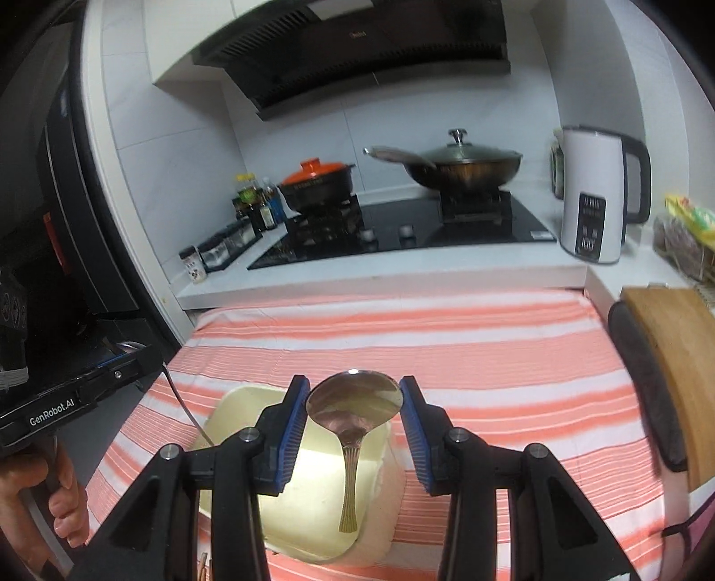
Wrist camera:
Input: Which is nearest the camera out of the spot at pixel [243, 234] and the spot at pixel [480, 428]? Use a full sentence.
Output: Comparing the spot at pixel [243, 234] and the spot at pixel [480, 428], the smaller distance from the camera belongs to the spot at pixel [480, 428].
Input: If I drew a straight line from the spot at pixel [480, 428] to the container seen at [250, 411], how long would it be? Reply in plain English.
Output: Straight-line distance, the spot at pixel [480, 428] to the container seen at [250, 411]: 24.5 centimeters.
Input: Check which of the spot at pixel [448, 343] and the container seen at [250, 411] is farther from the camera. Use a full sentence.
Output: Between the spot at pixel [448, 343] and the container seen at [250, 411], the one lying at greater depth is the spot at pixel [448, 343].
Input: Okay, how far behind the spot at pixel [552, 302] does the spot at pixel [390, 237] sit? Use a full sentence.
Output: Taking the spot at pixel [552, 302] as the reference, the spot at pixel [390, 237] is farther away by 23.9 centimeters.
Input: the depth at the spot at pixel [510, 275]? Use a full sentence.
Output: From the lens, the spot at pixel [510, 275] is about 41.8 centimeters away.
